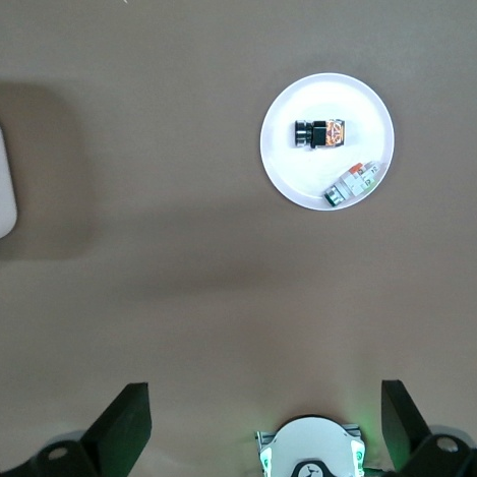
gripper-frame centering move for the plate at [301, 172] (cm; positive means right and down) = (3.0, -11.7)
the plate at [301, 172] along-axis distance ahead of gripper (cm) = 41.8
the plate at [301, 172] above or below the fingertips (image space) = above
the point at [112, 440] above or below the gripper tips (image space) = below
